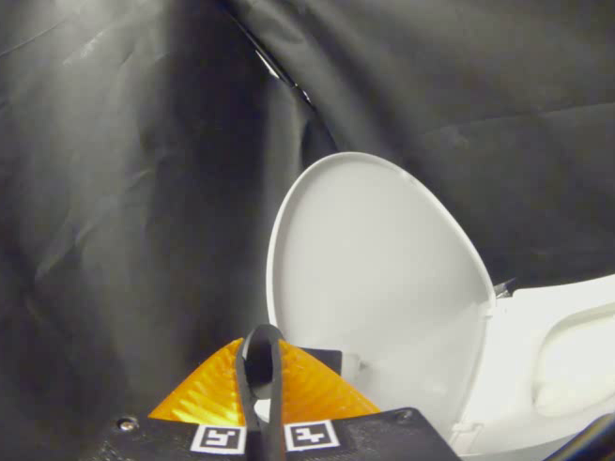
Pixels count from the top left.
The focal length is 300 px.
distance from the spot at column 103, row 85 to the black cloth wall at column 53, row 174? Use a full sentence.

The segment joining the spot at column 103, row 85 and the black cloth wall at column 53, row 174 has a length of 13.7 centimetres.

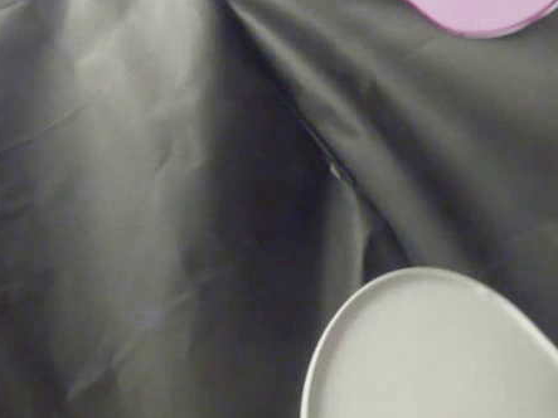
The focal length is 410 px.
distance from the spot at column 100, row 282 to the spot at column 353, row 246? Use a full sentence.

The segment joining the spot at column 100, row 282 and the spot at column 353, row 246 has a length of 32.0 centimetres.

